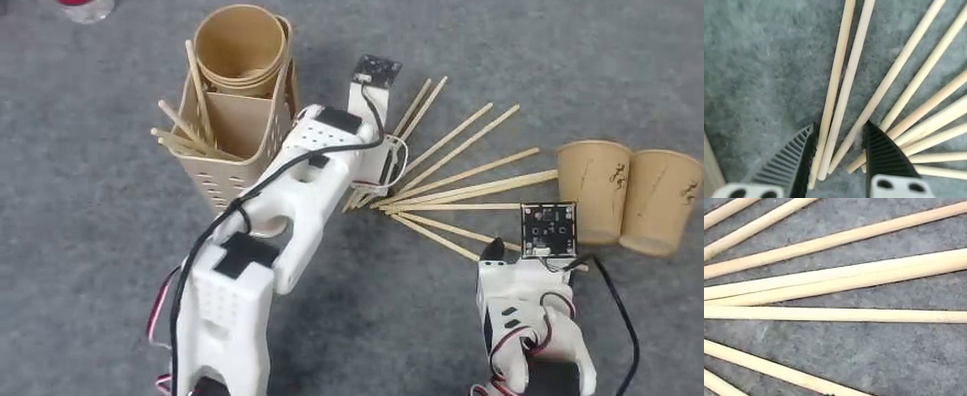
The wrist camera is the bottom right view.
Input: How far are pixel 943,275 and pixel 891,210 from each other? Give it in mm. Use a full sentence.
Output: distance from pixel 943,275 to pixel 891,210 is roughly 44 millimetres
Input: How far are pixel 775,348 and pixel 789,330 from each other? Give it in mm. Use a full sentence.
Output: distance from pixel 775,348 to pixel 789,330 is roughly 10 millimetres
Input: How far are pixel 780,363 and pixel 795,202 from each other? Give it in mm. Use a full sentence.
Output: distance from pixel 780,363 to pixel 795,202 is roughly 84 millimetres
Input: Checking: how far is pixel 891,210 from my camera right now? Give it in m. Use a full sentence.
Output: Along the camera's viewing axis, pixel 891,210 is 0.222 metres out.
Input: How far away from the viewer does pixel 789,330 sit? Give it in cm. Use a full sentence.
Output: The range from the camera to pixel 789,330 is 19.1 centimetres.
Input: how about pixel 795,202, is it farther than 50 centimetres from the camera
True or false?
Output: False
